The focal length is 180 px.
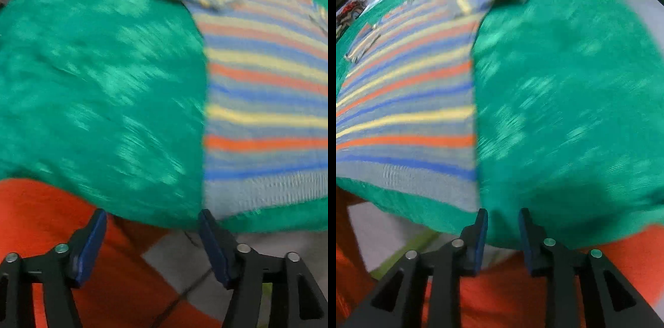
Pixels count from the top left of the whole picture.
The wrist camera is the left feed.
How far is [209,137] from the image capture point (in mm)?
149

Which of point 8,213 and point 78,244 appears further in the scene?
point 8,213

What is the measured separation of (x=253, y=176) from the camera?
0.443 feet

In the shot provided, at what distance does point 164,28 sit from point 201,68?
0.089m

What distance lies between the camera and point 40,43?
8.77 inches

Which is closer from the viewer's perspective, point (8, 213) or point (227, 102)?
point (8, 213)

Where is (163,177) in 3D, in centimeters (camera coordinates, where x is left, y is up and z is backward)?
(0.0, -1.1, -14.7)

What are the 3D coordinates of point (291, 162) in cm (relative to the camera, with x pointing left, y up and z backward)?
(-11.6, 0.2, -13.6)

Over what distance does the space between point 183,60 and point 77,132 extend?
0.437 ft

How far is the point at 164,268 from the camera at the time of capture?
1.802 ft

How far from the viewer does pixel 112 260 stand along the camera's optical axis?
0.136 metres

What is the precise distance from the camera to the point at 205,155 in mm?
146

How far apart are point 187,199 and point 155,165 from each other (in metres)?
0.039

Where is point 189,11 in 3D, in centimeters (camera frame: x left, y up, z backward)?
(-4.2, 22.5, -19.8)

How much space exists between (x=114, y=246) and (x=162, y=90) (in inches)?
6.13

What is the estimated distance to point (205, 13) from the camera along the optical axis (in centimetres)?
19.0

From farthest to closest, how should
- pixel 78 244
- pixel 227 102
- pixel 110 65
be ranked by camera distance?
pixel 110 65 → pixel 227 102 → pixel 78 244

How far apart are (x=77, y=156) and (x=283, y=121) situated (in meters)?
0.198

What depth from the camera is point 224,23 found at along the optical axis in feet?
0.599

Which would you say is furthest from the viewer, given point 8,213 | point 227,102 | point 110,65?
point 110,65

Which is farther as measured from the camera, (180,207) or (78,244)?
(180,207)

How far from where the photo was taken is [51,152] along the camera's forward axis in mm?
152

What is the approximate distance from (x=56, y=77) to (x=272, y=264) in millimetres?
275
